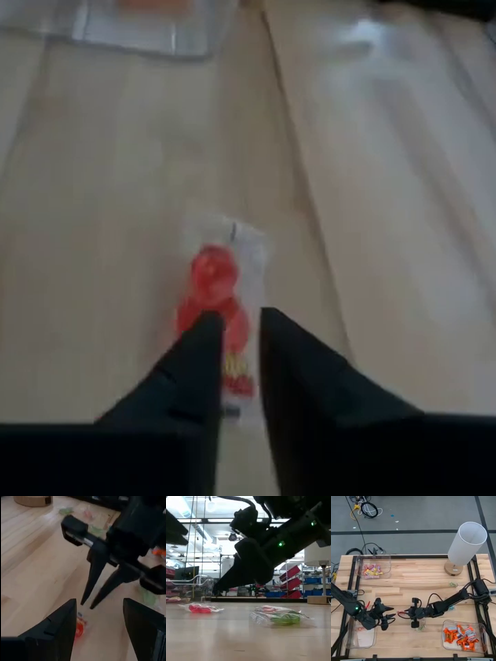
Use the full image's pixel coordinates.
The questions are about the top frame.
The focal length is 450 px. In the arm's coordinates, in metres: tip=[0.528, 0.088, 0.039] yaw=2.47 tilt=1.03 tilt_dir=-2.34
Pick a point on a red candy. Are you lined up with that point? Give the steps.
Red candy: at (214, 298)
Where the gripper would land if lowered vertically: (194, 394)
Error right in the image ≈ 0.006 m
Error up in the image ≈ 0.033 m
Image right, in the arm's axes = (cos(yaw), sin(yaw)) = (cos(2.47), sin(2.47)) = (-0.783, 0.622)
Image up, in the arm's axes = (-sin(yaw), cos(yaw)) = (-0.622, -0.783)
Move = error right · image right + error up · image up = 0.006 · (-0.783, 0.622) + 0.033 · (-0.622, -0.783) = (-0.025, -0.022) m
Target = tip + move = (0.528, 0.088) + (-0.025, -0.022) = (0.503, 0.066) m
Length of the move = √((-0.025)² + (-0.022)²) = 0.033 m
Lined up (within 0.02 m)? 0.033 ≥ 0.02, so no
